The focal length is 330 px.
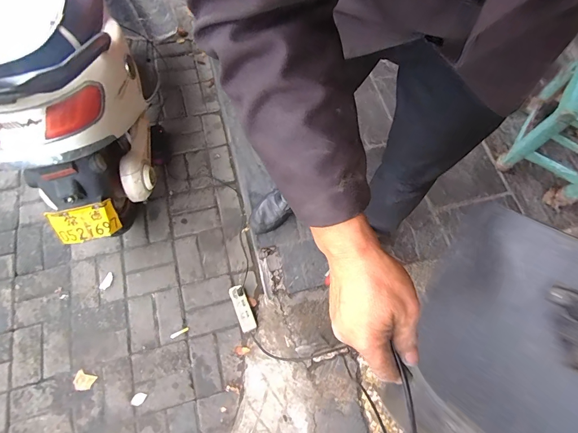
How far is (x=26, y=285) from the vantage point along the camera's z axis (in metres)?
1.250

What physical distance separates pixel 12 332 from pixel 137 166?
776mm

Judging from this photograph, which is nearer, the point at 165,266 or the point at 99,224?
the point at 99,224

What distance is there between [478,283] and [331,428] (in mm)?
805

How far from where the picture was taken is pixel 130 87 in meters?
1.028

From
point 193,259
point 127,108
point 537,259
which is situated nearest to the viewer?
point 537,259

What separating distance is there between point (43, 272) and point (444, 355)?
1434 millimetres

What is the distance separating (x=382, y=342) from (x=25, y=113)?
962 millimetres

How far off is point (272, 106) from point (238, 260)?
43.89 inches

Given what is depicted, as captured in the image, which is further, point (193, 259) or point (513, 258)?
point (193, 259)

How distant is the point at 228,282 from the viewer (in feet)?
4.209

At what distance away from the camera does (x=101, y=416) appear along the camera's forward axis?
3.648 feet

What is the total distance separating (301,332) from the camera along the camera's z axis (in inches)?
40.21

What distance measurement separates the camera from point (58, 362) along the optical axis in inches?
45.36

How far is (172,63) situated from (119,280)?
1152 millimetres

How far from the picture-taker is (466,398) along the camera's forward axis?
1.339 ft

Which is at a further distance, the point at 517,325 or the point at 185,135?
the point at 185,135

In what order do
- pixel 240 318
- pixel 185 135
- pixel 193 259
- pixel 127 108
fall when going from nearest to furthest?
pixel 127 108 → pixel 240 318 → pixel 193 259 → pixel 185 135

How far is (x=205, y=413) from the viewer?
3.663ft

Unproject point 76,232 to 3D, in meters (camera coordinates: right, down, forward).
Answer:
(-0.661, 0.048, 1.012)

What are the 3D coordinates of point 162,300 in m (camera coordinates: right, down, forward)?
(-0.486, 0.323, 1.248)

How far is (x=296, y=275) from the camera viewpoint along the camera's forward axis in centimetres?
103.0

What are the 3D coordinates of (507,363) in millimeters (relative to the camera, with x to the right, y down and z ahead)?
(258, 174, 384)
